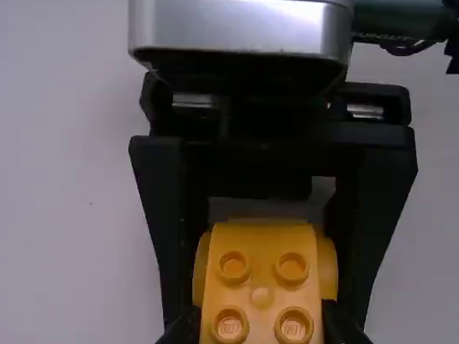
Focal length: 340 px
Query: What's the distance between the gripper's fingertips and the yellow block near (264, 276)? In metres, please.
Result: It measures 0.013 m.
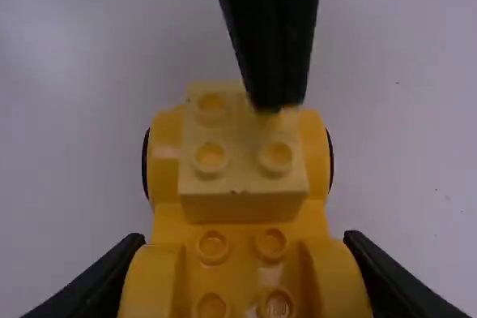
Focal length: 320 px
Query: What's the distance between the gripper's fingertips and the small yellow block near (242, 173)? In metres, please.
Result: It measures 0.029 m.
